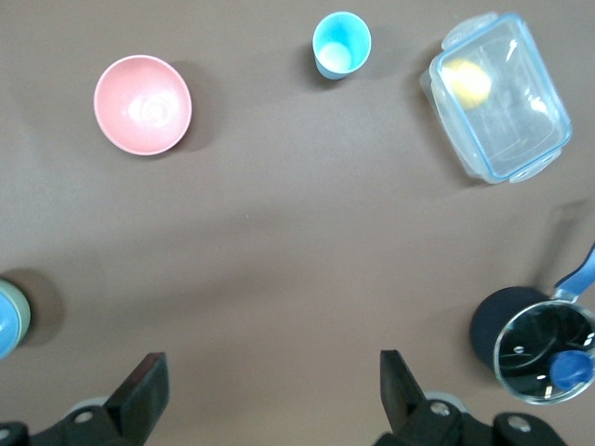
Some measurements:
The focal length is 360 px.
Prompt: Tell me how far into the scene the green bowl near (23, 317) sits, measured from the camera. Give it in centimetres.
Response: 56.3 centimetres

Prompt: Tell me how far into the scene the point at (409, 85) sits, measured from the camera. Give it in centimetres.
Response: 55.9 centimetres

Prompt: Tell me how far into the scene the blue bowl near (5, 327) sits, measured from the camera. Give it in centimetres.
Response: 54.1 centimetres

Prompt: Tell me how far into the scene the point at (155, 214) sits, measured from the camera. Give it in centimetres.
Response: 58.2 centimetres

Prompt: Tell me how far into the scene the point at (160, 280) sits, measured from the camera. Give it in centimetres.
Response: 60.0 centimetres

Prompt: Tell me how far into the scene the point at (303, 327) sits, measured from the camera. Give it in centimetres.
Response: 62.0 centimetres

